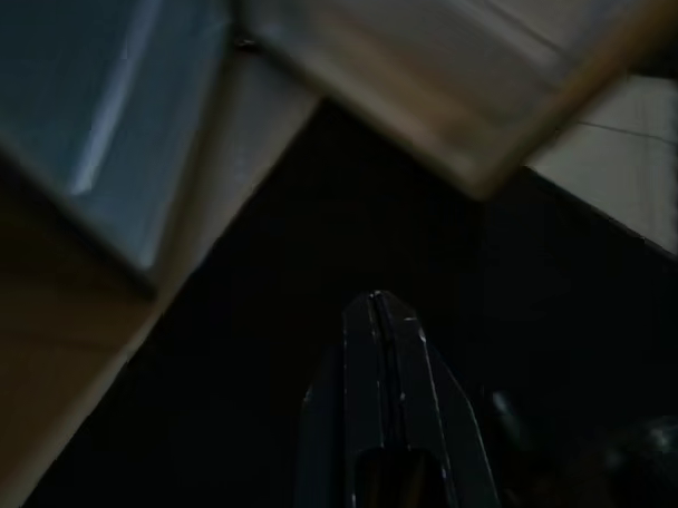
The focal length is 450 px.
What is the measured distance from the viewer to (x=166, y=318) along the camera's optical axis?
653 millimetres

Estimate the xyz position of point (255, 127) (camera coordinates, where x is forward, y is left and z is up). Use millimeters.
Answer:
(781, 145, 222)

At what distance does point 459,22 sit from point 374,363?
0.52 meters

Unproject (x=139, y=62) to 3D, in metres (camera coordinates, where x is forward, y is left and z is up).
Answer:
(0.523, 0.235, 0.226)

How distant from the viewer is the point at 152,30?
51.8cm

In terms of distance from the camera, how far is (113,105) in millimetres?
452

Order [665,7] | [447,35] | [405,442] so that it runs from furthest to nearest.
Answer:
1. [447,35]
2. [665,7]
3. [405,442]

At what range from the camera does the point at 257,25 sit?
0.79 meters

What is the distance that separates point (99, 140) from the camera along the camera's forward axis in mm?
435

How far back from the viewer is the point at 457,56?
53.6 centimetres

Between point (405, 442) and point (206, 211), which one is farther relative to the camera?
point (206, 211)

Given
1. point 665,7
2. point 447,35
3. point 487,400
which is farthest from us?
point 487,400

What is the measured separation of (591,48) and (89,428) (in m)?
0.74

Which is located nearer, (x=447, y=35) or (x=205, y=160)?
(x=447, y=35)

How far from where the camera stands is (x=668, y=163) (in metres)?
0.90

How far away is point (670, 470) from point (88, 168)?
573mm

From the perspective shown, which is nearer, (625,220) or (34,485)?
(34,485)

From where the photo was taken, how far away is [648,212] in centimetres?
86.0

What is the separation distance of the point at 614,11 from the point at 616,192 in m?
0.57

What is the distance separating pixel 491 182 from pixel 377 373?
2.201ft

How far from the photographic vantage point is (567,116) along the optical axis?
0.52 metres

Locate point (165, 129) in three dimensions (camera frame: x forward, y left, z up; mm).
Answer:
(619, 241, 173)

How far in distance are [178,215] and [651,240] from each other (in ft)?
2.84
